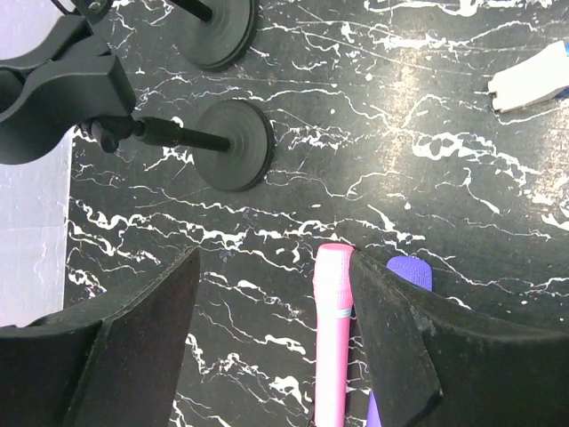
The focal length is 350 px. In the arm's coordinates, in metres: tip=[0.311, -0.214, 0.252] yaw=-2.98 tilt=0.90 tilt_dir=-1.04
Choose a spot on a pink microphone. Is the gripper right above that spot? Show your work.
Pink microphone: at (332, 291)
Going straight down, the gripper lands at: (369, 223)
Error right in the picture ≈ -0.028 m
Error up in the picture ≈ -0.065 m
Picture right, in the arm's axes = (cos(yaw), sin(yaw)) = (cos(-2.98), sin(-2.98)) = (-0.987, -0.161)
Picture up, in the arm's axes = (-sin(yaw), cos(yaw)) = (0.161, -0.987)
Move = error right · picture right + error up · picture up = -0.028 · (-0.987, -0.161) + (-0.065) · (0.161, -0.987) = (0.017, 0.069) m
New position = tip + move = (0.311, -0.214) + (0.017, 0.069) = (0.328, -0.145) m
Length of the move = √(0.017² + 0.069²) = 0.071 m
Lined up (within 0.02 m)? 0.071 ≥ 0.02, so no
